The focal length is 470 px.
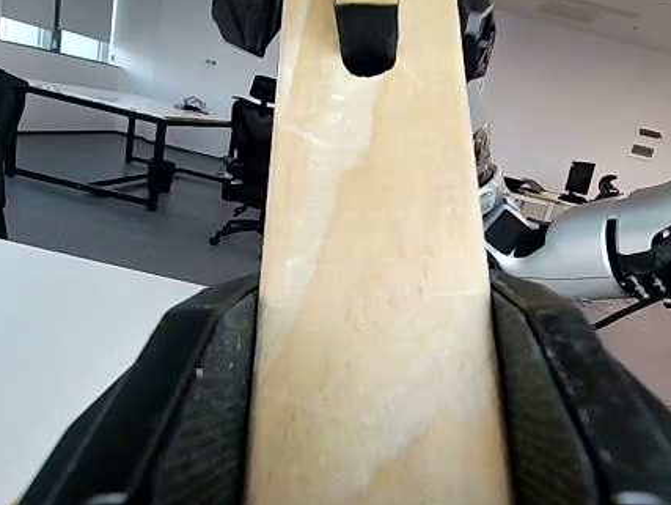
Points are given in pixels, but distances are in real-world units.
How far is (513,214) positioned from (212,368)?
0.342 metres

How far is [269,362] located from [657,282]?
0.321 m

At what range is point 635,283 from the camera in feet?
1.036

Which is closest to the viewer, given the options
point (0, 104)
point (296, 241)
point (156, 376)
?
point (156, 376)

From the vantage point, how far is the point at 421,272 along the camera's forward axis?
0.267 feet

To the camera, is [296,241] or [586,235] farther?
[586,235]

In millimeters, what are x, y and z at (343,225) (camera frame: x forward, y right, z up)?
(86, 2, 5)

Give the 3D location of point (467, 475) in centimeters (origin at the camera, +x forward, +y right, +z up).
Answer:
(6.9, 1.9, -3.3)

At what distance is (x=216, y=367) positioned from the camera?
66mm

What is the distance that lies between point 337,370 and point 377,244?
2.3 centimetres

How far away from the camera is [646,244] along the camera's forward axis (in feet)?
1.007

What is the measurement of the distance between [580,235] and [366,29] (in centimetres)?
30.2

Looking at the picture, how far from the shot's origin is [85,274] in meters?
0.654

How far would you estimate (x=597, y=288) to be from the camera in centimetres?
33.3

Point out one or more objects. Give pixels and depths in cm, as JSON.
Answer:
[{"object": "leg", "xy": [374, 282], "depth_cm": 8.1}]

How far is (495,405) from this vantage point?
0.237ft

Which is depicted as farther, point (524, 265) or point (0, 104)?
point (0, 104)

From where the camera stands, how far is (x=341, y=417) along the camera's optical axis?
73mm
